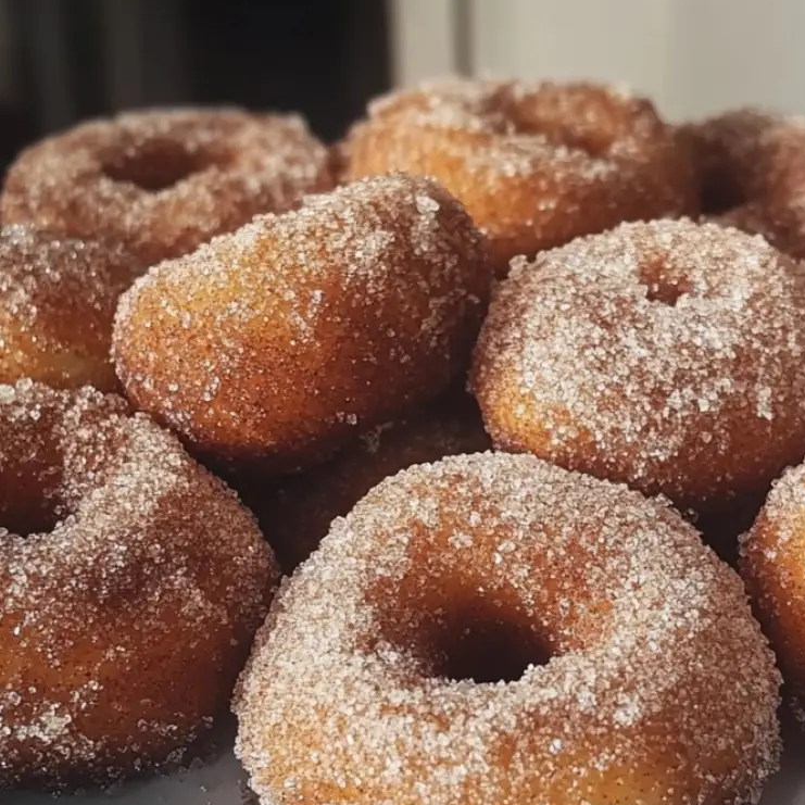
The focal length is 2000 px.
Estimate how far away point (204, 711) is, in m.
0.30
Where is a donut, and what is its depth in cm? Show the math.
Position in the image: (513, 701)
Opposite edges: (243, 675), (774, 722)
Apparent size = √((774 - 243)² + (722 - 675)²) = 533 px
Real size ≈ 7.4 cm
Distance from the camera = focal length × real size / apparent size = 2000 × 7.4 / 533 = 27.8 cm
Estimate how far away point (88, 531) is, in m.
0.30
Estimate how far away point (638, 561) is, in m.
0.29
